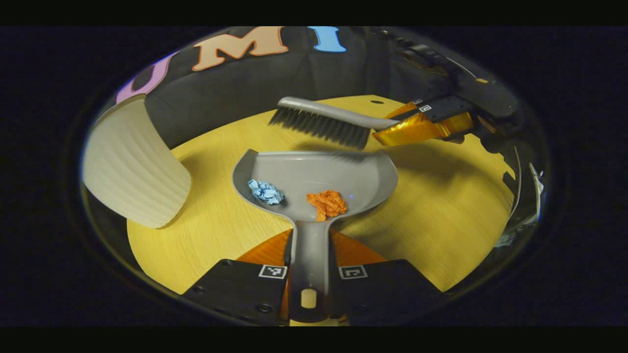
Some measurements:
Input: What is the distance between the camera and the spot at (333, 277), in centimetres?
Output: About 6.6 cm
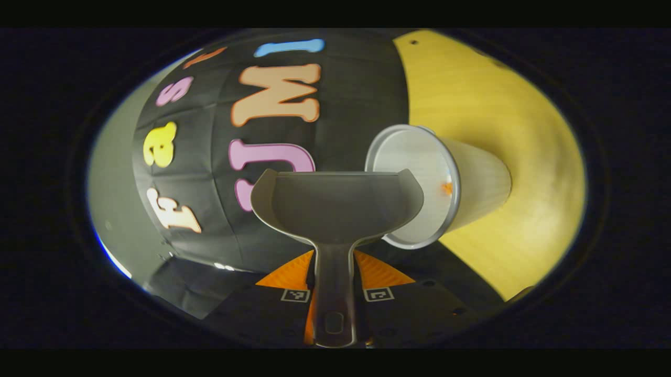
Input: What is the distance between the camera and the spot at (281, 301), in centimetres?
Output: About 5.8 cm
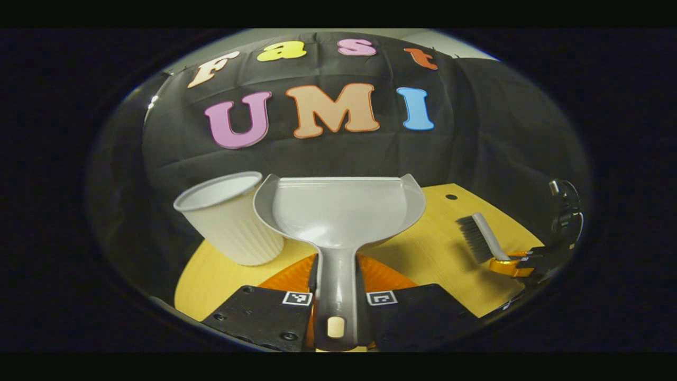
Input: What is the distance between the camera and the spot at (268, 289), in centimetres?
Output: About 6.8 cm
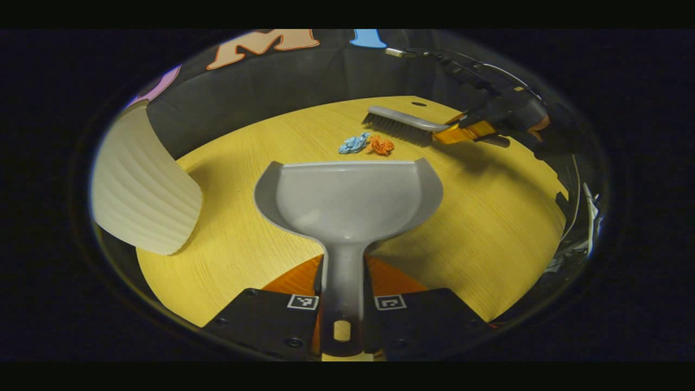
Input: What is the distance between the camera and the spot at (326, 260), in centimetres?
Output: About 11.8 cm
